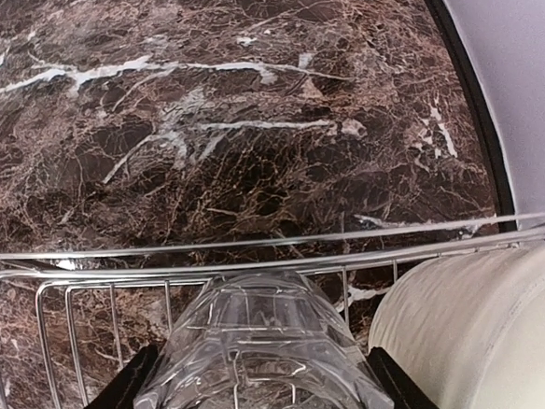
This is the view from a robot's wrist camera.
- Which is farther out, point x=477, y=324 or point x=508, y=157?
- Point x=508, y=157
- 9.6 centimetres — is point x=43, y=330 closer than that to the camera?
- No
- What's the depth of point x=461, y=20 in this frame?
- Around 25.5 centimetres
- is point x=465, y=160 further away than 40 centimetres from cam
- No
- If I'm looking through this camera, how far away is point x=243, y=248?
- Around 18.0 centimetres
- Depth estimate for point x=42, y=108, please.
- Around 17.7 centimetres
